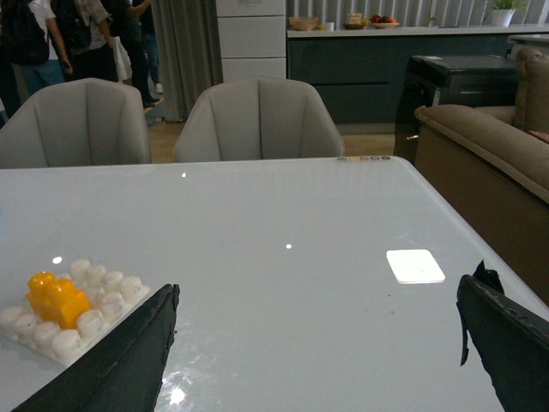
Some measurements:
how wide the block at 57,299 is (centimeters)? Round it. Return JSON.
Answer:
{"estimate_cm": 7}
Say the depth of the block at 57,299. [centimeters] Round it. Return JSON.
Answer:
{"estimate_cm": 38}
